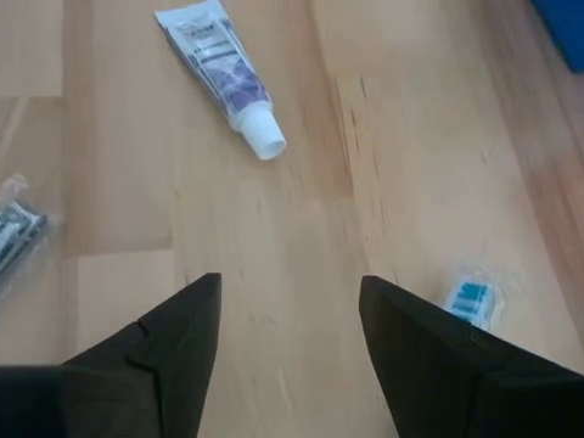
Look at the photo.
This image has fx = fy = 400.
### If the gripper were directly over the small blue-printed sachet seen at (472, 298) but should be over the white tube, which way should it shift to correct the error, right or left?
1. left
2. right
1.

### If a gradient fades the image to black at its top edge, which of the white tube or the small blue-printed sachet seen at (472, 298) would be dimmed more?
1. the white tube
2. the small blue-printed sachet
1.

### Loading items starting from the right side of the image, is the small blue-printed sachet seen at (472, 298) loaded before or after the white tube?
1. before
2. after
1.

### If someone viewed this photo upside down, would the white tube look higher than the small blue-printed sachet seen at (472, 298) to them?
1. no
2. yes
1.

